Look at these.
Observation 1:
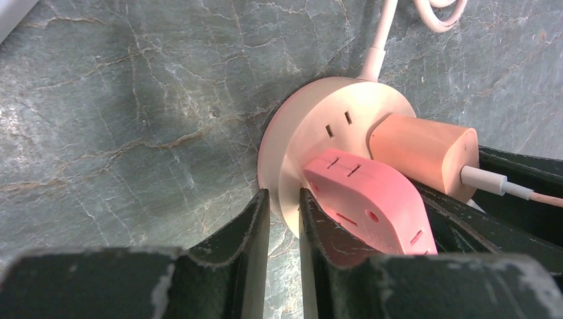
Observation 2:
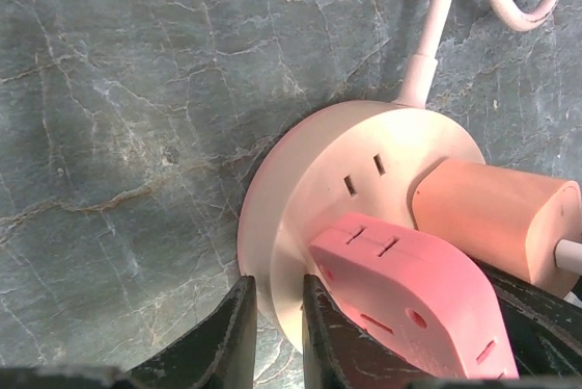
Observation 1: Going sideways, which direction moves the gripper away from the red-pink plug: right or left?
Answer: left
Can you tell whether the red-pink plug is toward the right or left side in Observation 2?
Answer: right
